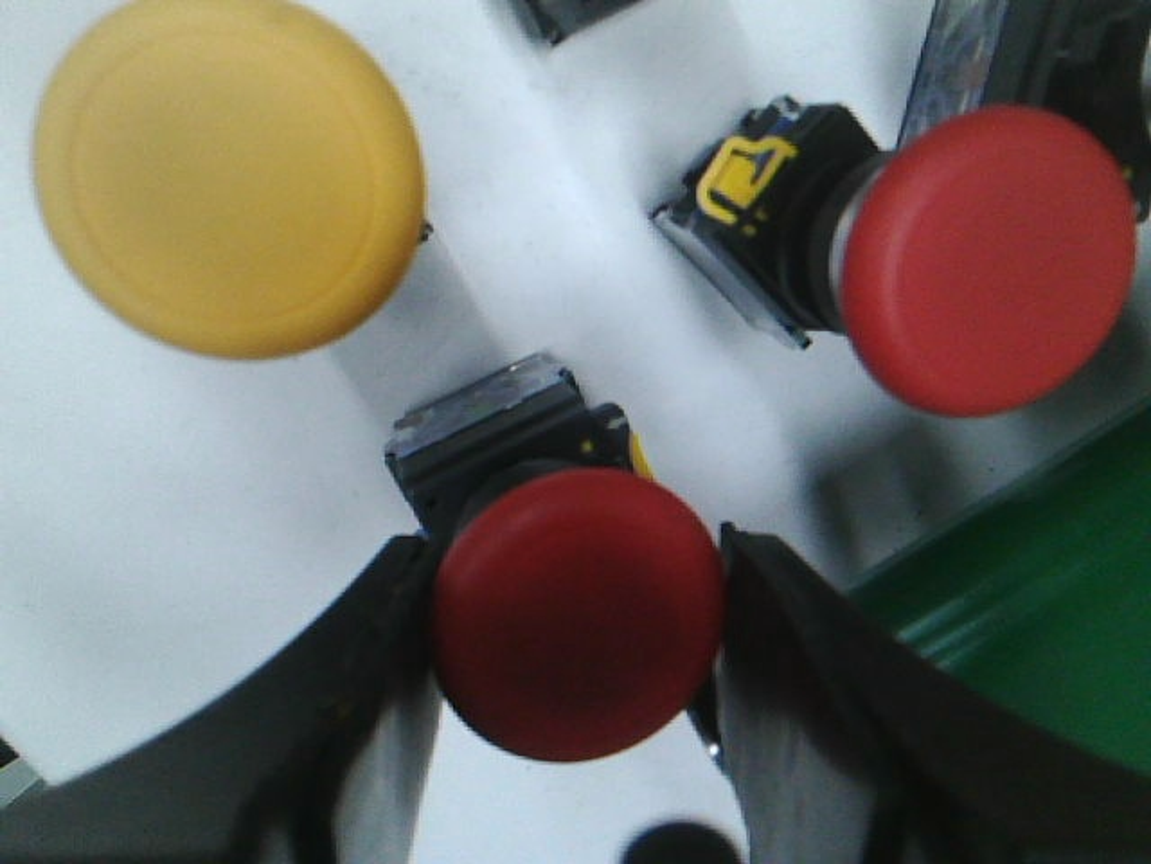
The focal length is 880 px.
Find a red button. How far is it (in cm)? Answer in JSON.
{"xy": [578, 629], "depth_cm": 10.8}
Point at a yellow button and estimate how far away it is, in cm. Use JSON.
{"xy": [229, 171], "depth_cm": 8.8}
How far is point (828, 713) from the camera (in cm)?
8.2
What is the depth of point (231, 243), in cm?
9.0
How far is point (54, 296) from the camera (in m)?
0.159
